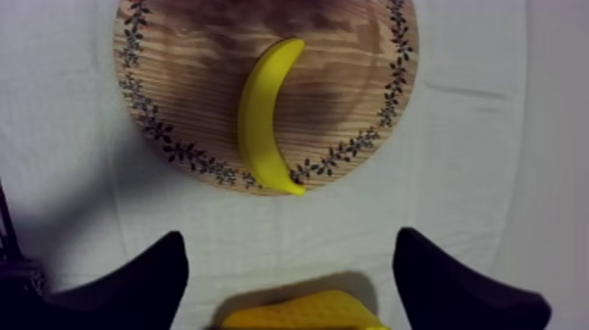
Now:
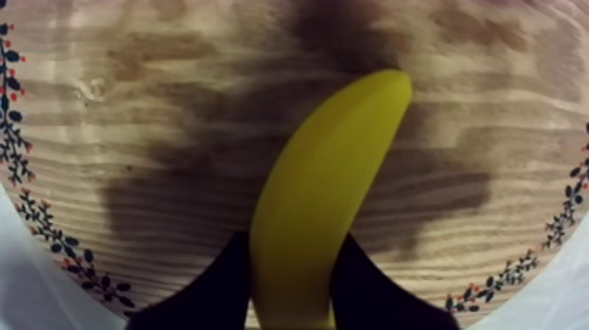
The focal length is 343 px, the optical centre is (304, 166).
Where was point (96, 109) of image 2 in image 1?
[180, 40]
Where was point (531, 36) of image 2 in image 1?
[355, 26]
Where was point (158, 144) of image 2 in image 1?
[205, 57]
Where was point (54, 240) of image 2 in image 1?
[137, 101]
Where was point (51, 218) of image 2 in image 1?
[140, 87]
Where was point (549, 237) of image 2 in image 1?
[382, 120]
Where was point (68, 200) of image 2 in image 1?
[154, 79]
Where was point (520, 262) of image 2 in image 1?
[367, 133]
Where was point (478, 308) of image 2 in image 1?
[349, 160]
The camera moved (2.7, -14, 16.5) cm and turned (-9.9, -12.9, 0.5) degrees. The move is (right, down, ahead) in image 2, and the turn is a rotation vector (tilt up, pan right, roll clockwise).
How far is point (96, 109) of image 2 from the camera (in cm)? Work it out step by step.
Match in image 1: (180, 40)
Lens distortion: too large to triangulate
Depth by eye ≈ 10.6 cm
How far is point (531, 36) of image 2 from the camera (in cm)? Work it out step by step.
Match in image 1: (355, 26)
Lens distortion: too large to triangulate
Depth by eye ≈ 10.4 cm
